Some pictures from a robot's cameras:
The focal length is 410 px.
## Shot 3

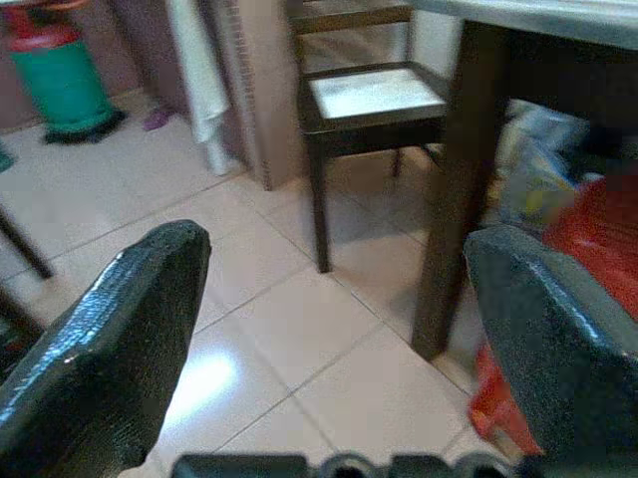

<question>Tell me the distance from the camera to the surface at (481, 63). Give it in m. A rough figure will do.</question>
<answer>0.44 meters.</answer>
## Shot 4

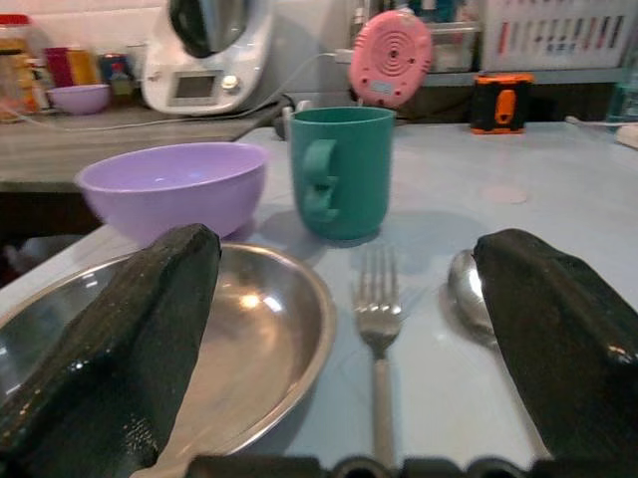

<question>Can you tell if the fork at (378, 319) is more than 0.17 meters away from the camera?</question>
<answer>Yep.</answer>
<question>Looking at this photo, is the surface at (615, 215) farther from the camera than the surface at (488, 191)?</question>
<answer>Nope.</answer>
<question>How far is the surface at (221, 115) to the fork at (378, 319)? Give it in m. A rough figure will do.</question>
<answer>0.72 meters.</answer>
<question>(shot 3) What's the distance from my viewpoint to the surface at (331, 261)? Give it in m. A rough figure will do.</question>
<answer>1.10 meters.</answer>
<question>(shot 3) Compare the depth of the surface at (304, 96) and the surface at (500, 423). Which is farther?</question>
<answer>The surface at (304, 96).</answer>
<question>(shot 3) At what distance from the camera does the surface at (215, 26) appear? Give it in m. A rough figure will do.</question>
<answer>1.08 meters.</answer>
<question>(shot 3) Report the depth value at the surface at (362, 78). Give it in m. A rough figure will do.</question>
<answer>0.99 meters.</answer>
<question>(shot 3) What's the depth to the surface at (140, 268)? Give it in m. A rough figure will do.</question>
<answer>0.07 meters.</answer>
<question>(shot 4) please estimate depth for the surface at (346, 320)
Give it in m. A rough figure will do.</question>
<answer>0.22 meters.</answer>
